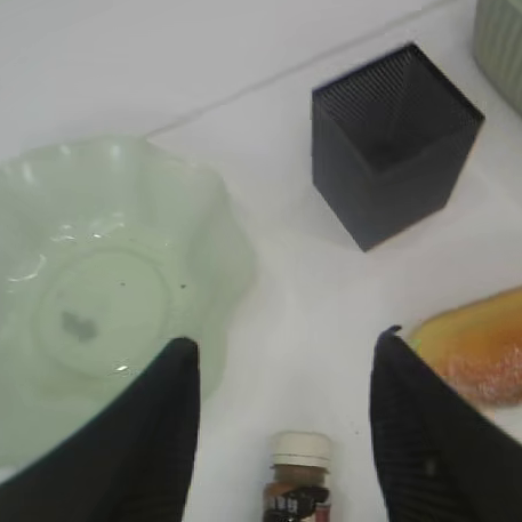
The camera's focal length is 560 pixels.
which way does the bottle need to move to get to the bread? left or right? Answer in JSON.
Answer: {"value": "right"}
Picture-wise, is the bread up or down from the bottle? Answer in JSON.
Answer: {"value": "up"}
Determine whether a 8 centimetres forward translation of the gripper leaves the fingertips short of the point level with the bottle. Answer in JSON.
Answer: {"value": true}
